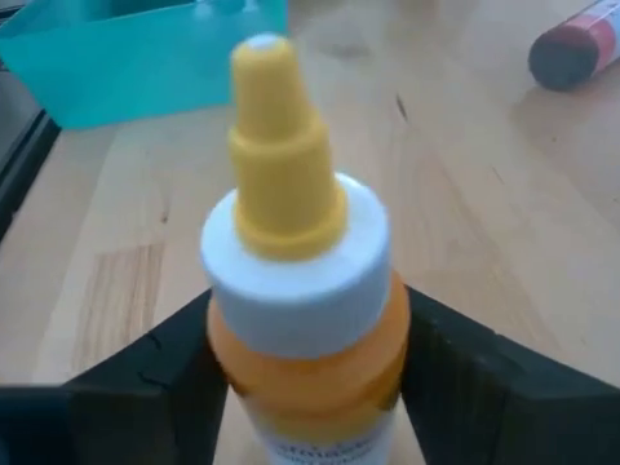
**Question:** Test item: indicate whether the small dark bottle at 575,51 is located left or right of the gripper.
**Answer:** Right, that's it.

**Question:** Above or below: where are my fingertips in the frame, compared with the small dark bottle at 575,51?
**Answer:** In the frame, the fingertips are below the small dark bottle at 575,51.

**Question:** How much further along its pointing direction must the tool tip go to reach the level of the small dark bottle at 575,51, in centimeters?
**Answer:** 14.5cm forward.

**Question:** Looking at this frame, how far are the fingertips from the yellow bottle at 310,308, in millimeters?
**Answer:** 51mm from the fingertips.

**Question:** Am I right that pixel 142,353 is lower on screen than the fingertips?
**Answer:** Yes.

